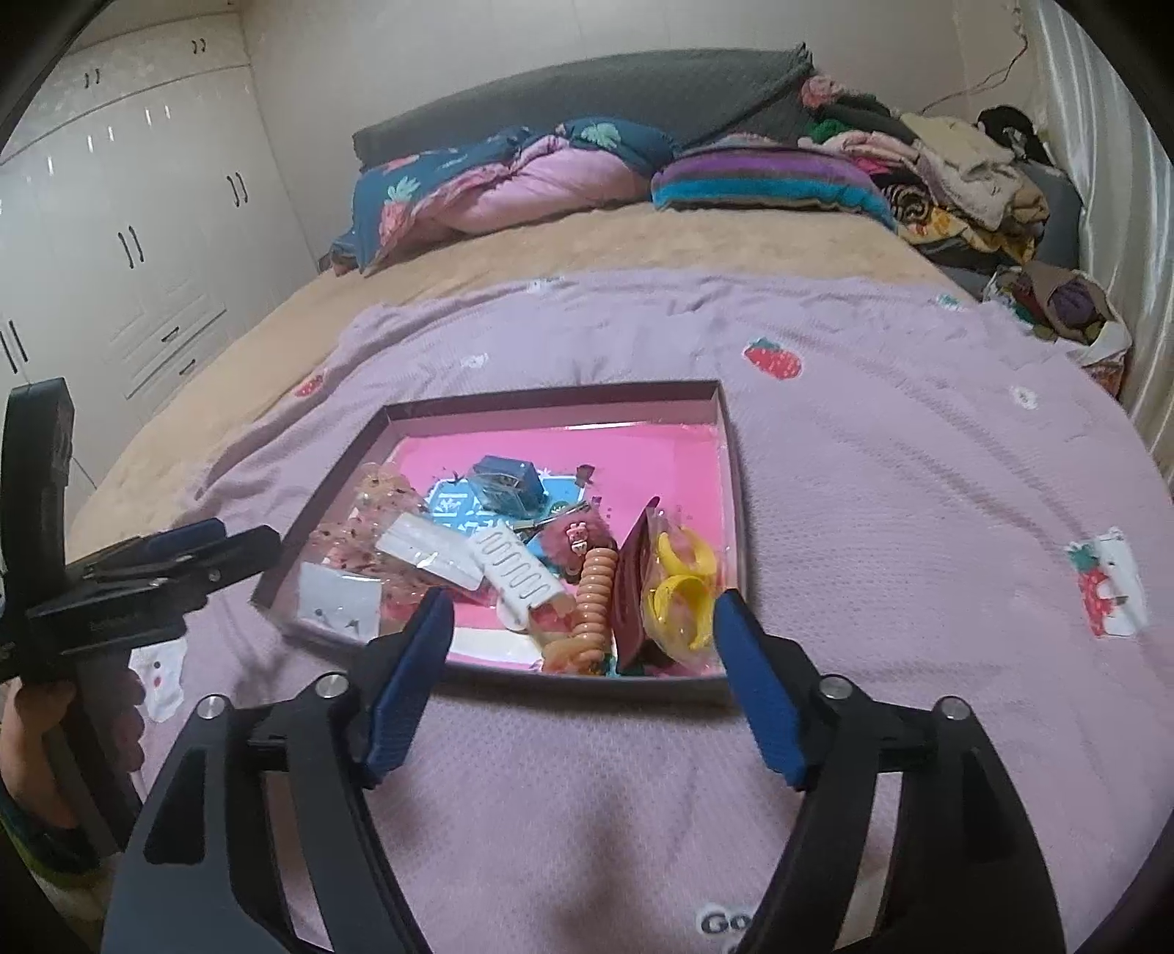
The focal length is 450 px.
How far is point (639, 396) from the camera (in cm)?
34.2
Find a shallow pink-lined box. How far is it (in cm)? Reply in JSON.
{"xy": [728, 471], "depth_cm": 26.7}
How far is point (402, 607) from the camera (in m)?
0.246
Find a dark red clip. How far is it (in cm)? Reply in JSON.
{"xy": [635, 580], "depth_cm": 21.4}
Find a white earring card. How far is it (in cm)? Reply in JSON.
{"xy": [340, 599], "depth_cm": 23.6}
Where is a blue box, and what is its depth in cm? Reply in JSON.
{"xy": [503, 478], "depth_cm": 29.0}
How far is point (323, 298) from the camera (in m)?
1.103
